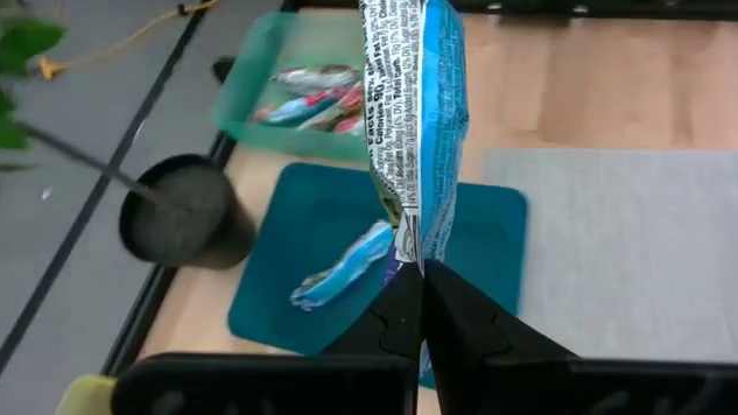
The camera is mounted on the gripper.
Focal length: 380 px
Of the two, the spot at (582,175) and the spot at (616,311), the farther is the spot at (582,175).
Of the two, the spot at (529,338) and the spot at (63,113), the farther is the spot at (63,113).
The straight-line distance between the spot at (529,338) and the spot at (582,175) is 44.2cm.
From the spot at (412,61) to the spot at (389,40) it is 0.9cm.
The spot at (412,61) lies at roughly 10.4cm from the camera.
